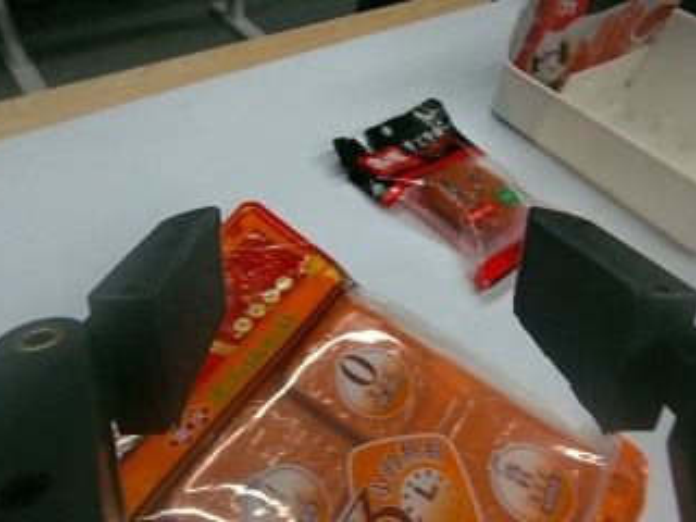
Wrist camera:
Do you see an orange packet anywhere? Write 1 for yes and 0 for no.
1
